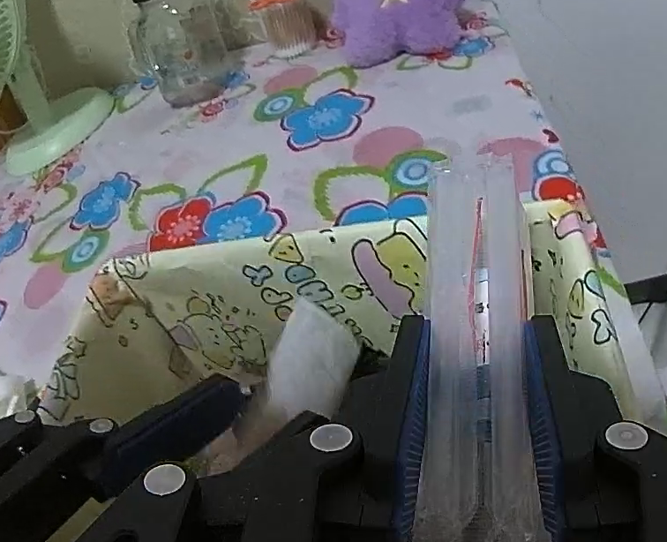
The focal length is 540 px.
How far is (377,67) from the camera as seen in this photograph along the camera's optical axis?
509 mm

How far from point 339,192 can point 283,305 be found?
0.178 metres

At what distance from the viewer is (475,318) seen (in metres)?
0.119

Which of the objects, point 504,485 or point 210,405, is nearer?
point 504,485

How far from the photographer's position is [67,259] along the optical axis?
0.429 metres

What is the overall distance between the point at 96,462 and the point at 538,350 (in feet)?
0.380

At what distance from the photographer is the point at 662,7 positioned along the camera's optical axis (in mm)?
560

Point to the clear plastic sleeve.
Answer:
[476,297]

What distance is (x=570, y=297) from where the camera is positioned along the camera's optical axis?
0.509ft

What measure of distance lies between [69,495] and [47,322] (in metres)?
0.296

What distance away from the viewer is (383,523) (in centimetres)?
7.2

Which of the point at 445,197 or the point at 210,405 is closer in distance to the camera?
the point at 445,197

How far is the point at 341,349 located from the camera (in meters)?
0.214

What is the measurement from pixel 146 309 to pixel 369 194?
0.613 feet

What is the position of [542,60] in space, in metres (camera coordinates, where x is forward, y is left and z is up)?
(0.641, -0.269, 0.278)

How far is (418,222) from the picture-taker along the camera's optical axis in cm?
18.8

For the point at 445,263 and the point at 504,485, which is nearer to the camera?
the point at 504,485

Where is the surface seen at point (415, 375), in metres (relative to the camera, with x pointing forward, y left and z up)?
(0.099, -0.015, -0.020)
